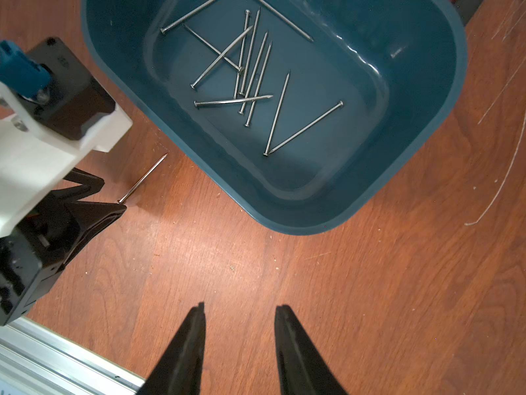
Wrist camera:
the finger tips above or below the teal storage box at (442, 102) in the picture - Below.
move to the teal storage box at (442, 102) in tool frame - 113 mm to the right, then 76 mm up, then 75 mm forward.
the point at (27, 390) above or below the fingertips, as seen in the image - Below.
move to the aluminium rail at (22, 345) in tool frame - 273 mm to the left, then 185 mm down, then 101 mm forward.
